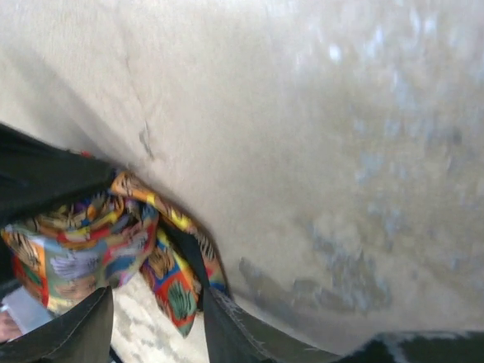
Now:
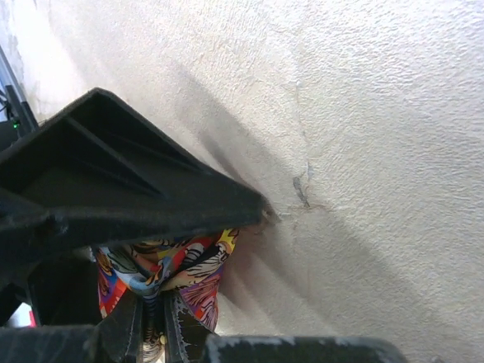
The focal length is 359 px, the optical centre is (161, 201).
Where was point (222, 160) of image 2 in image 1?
[89, 121]
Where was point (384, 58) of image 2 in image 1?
[174, 39]
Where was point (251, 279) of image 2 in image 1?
hidden
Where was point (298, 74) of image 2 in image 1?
[125, 48]
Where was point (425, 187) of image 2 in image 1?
[214, 138]
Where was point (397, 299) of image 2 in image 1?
[215, 221]
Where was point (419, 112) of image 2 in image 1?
[201, 82]
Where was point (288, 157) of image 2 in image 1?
[132, 117]
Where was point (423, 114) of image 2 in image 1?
[203, 83]
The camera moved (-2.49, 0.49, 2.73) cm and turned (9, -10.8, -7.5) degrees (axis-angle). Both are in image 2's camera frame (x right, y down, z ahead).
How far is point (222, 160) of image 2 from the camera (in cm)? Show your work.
Same point in image 1: (89, 121)
Lens distortion: small
Without the rotation = (89, 121) rotated by (-9, 10.8, 7.5) degrees = (165, 176)
Parallax in x = 165 - 222 = -57 px
Pixels from centre = 165 - 161 = 4 px
Depth = (focal length * move right - pixels from centre * move ahead) / parallax = (359 * (-2.49) - 4 * 2.73) / (-57) = (-893.91 - 10.92) / (-57) = -904.83 / (-57) = 15.9 cm
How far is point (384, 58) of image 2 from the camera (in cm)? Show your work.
Same point in image 1: (174, 39)
Lens distortion: small
Without the rotation = (174, 39) rotated by (-9, 10.8, 7.5) degrees = (257, 107)
Parallax in x = 257 - 384 = -127 px
Pixels from centre = 257 - 161 = 96 px
Depth = (focal length * move right - pixels from centre * move ahead) / parallax = (359 * (-2.49) - 96 * 2.73) / (-127) = (-893.91 - 262.08) / (-127) = -1155.99 / (-127) = 9.1 cm
